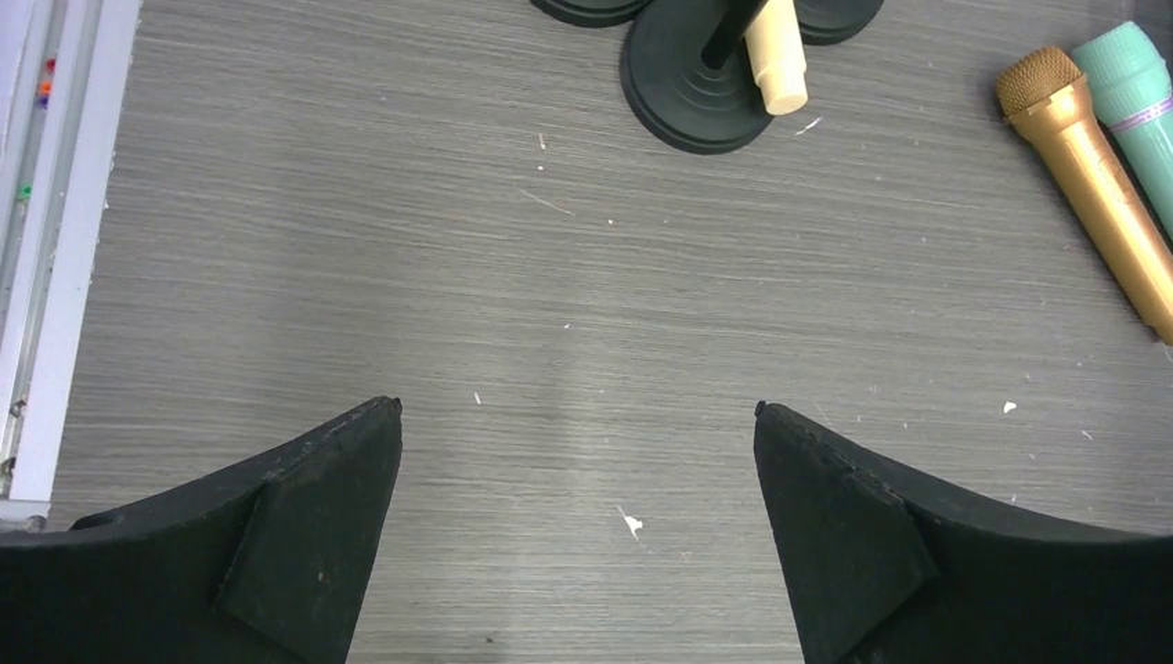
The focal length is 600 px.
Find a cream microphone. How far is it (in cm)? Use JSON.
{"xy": [771, 35], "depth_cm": 35.6}
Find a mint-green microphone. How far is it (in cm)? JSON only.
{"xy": [1118, 58], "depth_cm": 41.2}
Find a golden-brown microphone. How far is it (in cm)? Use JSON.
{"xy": [1045, 97], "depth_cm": 39.6}
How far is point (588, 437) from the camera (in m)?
0.366
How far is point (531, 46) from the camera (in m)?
0.384
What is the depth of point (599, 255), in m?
0.378
